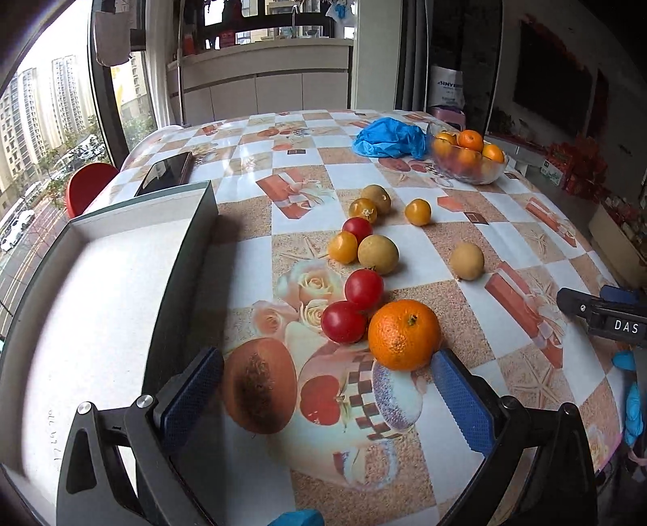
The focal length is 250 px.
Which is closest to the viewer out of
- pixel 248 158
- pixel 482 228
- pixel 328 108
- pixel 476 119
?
pixel 482 228

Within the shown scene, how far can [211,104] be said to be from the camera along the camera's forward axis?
1.17 m

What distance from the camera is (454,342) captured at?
134 millimetres

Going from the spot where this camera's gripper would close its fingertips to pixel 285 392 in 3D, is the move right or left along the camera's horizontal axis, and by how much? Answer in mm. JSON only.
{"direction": "left", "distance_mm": 21}

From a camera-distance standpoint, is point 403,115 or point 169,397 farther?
point 403,115

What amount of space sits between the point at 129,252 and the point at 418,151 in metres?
0.38

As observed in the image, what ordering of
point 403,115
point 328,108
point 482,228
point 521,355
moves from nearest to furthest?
point 521,355
point 482,228
point 403,115
point 328,108

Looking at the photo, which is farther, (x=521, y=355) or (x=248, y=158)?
(x=248, y=158)

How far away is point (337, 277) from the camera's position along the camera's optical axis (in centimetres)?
16.8

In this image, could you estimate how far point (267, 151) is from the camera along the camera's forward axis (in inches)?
12.92

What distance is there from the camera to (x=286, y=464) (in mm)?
91

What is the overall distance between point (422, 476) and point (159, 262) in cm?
23.0

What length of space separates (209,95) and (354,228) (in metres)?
1.62

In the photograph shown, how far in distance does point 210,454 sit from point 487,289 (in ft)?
0.68

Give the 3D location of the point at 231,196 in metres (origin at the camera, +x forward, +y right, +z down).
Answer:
(0.241, -0.100, -0.085)

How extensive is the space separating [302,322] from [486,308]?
0.13 m

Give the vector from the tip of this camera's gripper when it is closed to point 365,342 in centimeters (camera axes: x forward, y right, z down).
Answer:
(0.6, 2.2, 0.2)

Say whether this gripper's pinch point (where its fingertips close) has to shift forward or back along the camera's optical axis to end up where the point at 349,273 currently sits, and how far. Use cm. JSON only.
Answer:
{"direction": "forward", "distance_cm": 4.1}

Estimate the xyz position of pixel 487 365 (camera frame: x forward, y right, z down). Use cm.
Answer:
(12.2, 9.8, 5.4)

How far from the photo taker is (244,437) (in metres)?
0.10

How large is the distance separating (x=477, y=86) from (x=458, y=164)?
2.22 m

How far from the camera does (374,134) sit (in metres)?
0.31

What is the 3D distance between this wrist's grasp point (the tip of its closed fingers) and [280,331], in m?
0.03

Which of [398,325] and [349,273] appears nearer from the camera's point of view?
[398,325]

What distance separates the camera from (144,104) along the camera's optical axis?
1031 millimetres

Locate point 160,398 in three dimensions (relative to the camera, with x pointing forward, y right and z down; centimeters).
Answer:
(6.4, -5.7, 4.2)

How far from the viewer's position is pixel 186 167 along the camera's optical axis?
292mm
